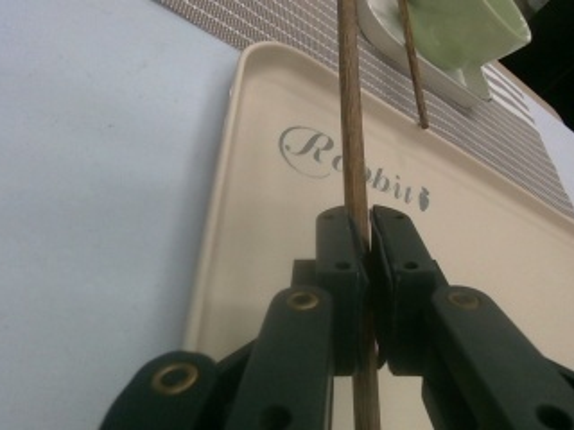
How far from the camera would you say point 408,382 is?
15.6cm

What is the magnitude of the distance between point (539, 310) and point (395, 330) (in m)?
0.223

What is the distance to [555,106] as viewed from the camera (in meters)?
1.294

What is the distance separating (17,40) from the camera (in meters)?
0.138

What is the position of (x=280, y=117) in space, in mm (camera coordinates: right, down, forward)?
(-3, -47, 188)

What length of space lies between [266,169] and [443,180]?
138 mm

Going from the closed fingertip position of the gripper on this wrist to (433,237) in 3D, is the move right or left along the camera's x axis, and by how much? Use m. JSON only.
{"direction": "right", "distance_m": 0.062}

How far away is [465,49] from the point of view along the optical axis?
29.8 centimetres

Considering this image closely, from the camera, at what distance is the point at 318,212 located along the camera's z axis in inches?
6.81

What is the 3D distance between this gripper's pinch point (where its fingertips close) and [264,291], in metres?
0.044

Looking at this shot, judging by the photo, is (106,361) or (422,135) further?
(422,135)

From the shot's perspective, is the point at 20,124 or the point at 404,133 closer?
the point at 20,124

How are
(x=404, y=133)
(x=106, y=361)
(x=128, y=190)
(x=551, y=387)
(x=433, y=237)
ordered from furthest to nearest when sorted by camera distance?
(x=404, y=133), (x=433, y=237), (x=128, y=190), (x=106, y=361), (x=551, y=387)

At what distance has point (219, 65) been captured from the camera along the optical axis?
184 mm

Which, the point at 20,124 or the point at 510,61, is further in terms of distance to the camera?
the point at 510,61

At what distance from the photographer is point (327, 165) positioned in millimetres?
190

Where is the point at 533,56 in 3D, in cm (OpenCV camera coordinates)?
(84.4, -54.5, 125.1)

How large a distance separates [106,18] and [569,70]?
1531 millimetres

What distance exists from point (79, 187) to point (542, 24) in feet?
4.963

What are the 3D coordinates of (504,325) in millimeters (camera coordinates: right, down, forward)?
(35, 18, 59)

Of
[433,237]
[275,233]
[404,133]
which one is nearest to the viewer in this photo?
[275,233]

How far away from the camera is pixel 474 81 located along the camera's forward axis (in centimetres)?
35.2

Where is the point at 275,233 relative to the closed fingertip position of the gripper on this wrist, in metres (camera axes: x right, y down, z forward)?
(-0.025, 0.000, 0.042)

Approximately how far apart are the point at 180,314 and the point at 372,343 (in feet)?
0.210

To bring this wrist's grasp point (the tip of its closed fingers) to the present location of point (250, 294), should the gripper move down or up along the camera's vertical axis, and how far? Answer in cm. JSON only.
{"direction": "down", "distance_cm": 2.0}

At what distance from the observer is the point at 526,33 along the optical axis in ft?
1.033

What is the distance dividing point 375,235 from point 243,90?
11.5 centimetres
